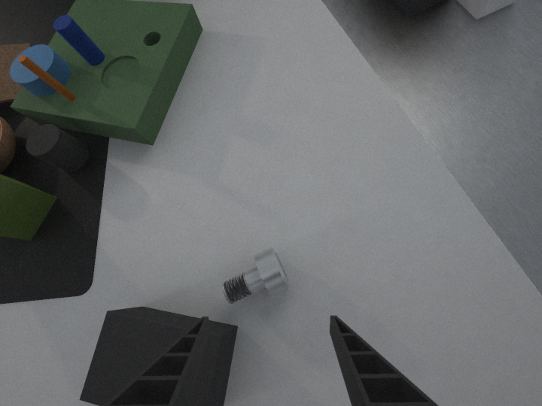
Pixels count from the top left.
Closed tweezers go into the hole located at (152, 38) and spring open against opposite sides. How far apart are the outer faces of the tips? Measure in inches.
0.8
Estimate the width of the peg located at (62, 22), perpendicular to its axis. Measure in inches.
0.8
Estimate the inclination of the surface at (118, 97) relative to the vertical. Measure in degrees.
90
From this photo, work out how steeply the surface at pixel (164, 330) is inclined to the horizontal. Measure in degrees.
0
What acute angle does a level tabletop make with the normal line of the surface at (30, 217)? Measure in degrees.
0
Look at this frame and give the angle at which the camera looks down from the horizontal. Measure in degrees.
71
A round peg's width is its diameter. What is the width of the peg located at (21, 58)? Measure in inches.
0.3
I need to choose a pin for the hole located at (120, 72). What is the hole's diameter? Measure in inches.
1.9
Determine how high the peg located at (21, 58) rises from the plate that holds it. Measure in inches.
2.1
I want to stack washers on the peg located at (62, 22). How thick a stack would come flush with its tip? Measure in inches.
1.8
